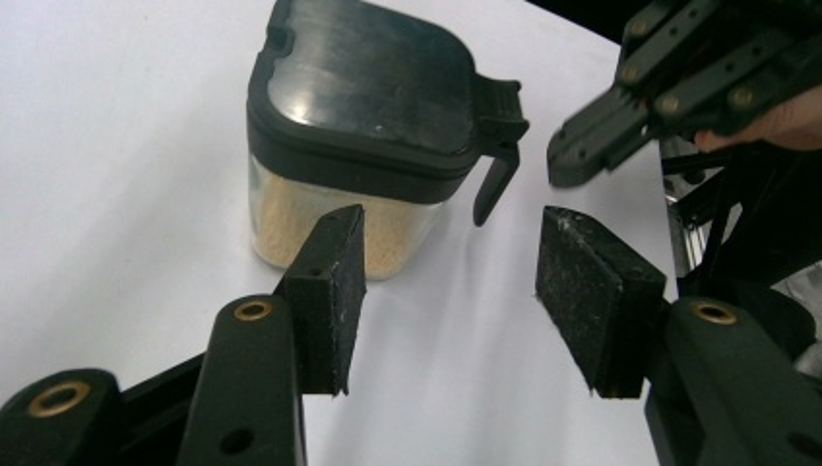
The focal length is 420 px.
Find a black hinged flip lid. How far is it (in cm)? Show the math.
Position in the image: (379, 115)
Opposite edges: (252, 72), (520, 137)
Apparent size = √((520 - 252)² + (137 - 72)²) = 276 px
Real size ≈ 9.3 cm
Distance from the camera = focal length · real size / apparent size = 420 · 9.3 / 276 = 14.2 cm
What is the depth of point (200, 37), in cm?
24.4
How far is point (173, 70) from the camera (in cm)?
22.5
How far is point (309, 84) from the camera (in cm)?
12.9
